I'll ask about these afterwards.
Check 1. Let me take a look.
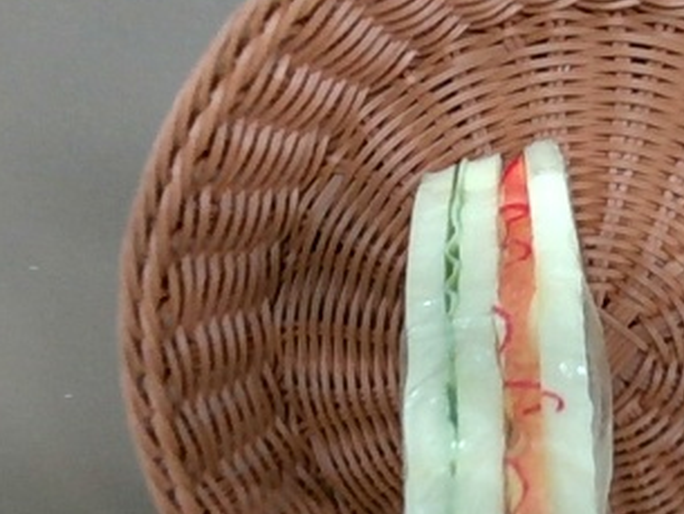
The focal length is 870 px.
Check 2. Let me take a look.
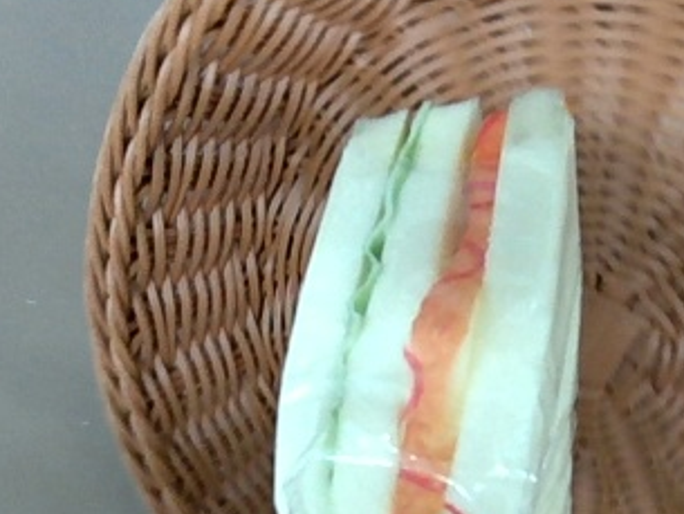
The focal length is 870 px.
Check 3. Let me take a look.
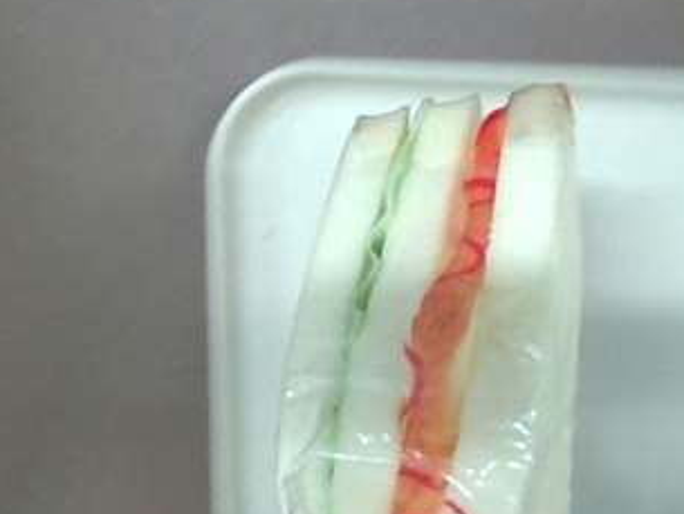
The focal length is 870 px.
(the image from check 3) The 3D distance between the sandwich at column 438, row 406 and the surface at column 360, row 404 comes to 0.013 metres.
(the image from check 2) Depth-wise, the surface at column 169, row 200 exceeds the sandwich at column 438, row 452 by 0.138 metres.
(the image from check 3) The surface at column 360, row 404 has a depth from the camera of 0.136 metres.
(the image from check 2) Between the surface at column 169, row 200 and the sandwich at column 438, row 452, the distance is 0.158 metres.
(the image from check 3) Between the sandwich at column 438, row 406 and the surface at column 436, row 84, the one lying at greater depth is the surface at column 436, row 84.
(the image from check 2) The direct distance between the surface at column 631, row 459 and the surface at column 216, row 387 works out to 0.139 metres.
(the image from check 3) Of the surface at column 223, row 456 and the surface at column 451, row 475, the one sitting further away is the surface at column 223, row 456.
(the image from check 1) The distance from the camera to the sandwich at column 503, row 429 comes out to 0.199 metres.
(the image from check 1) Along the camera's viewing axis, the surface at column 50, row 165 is 0.337 metres out.
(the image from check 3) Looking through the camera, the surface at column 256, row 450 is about 0.295 metres away.
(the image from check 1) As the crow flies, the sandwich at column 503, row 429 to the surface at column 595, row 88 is 0.130 metres.
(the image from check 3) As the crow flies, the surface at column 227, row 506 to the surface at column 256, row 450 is 0.021 metres.
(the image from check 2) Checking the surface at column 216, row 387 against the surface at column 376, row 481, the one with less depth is the surface at column 376, row 481.
